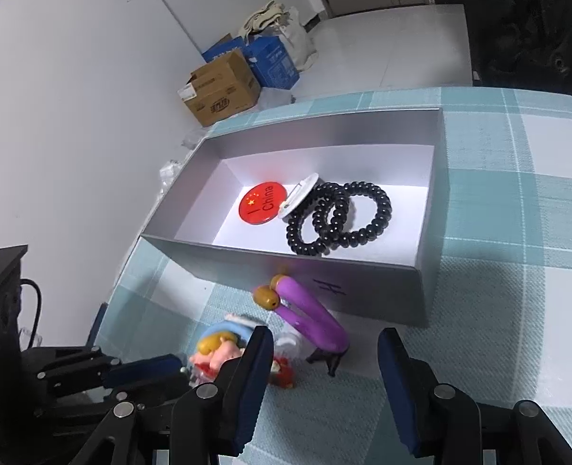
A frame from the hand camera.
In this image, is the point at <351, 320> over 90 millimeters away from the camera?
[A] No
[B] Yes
B
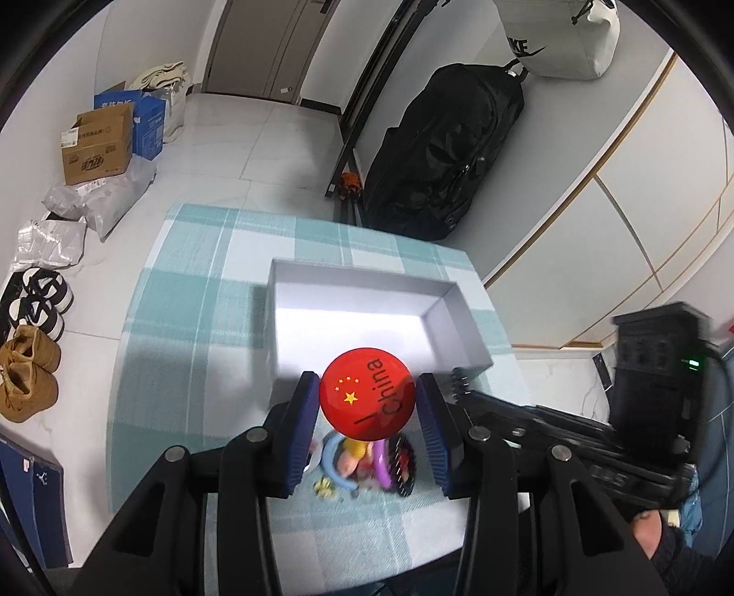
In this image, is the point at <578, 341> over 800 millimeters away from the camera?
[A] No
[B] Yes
B
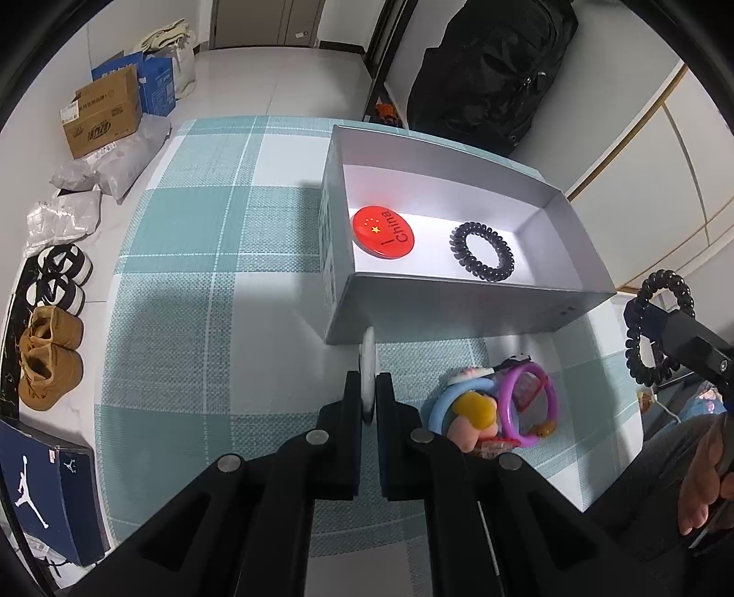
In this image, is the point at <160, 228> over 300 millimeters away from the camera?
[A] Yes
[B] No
B
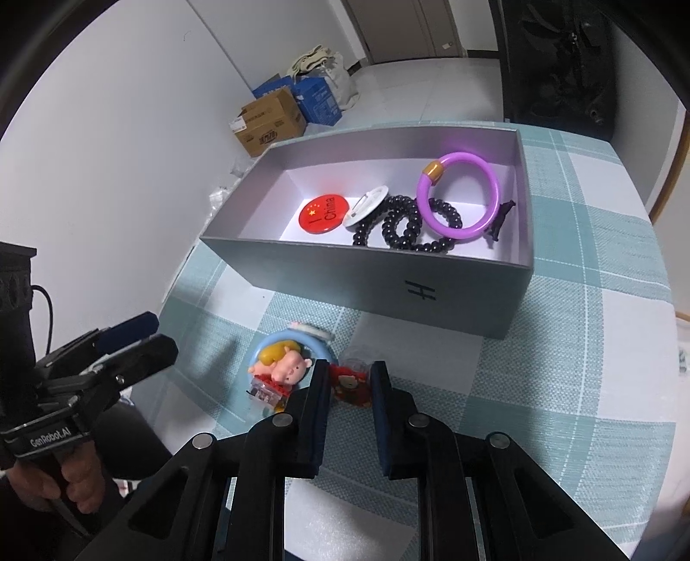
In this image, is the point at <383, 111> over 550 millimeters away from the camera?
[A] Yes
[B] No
A
